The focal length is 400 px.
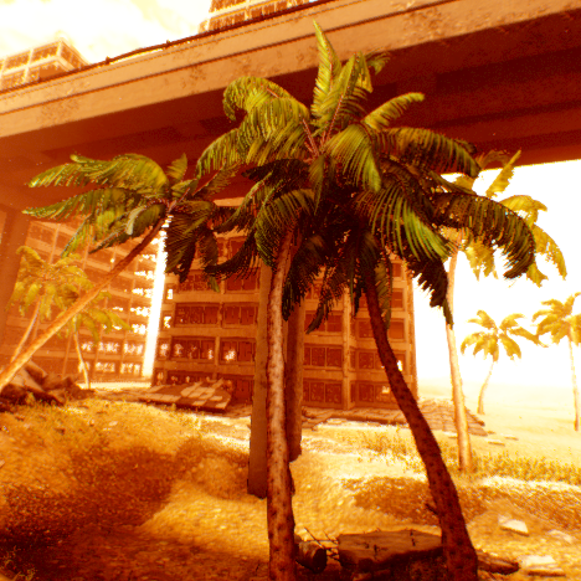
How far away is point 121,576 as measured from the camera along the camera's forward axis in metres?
9.78

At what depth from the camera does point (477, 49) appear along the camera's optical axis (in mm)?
15171

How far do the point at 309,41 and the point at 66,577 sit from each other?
19.6m

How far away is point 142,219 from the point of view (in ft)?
36.6

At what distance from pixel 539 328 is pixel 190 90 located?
40318 millimetres

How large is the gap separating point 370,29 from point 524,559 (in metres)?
18.8

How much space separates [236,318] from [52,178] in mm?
38637

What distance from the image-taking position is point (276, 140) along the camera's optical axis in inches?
373

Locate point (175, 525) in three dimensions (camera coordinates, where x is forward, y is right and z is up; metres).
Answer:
(13.95, -3.89, -7.78)

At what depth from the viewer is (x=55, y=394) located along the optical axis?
19.7 meters

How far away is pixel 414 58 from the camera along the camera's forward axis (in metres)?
15.7

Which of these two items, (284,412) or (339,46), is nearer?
(284,412)

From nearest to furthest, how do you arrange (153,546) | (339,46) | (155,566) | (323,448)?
(155,566) → (153,546) → (339,46) → (323,448)

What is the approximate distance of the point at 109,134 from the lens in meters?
21.8

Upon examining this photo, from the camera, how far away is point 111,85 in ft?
64.7

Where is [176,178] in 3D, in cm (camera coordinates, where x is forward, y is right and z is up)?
(1359, -406, 402)

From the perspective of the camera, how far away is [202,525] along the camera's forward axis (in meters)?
14.2

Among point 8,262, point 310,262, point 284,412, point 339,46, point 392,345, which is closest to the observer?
point 284,412

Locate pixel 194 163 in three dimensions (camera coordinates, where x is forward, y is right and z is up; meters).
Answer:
(25.17, -6.37, 8.44)

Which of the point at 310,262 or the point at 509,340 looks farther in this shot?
the point at 509,340

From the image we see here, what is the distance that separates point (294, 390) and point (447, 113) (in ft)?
51.7

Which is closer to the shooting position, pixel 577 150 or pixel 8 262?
pixel 577 150

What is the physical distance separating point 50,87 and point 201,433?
847 inches
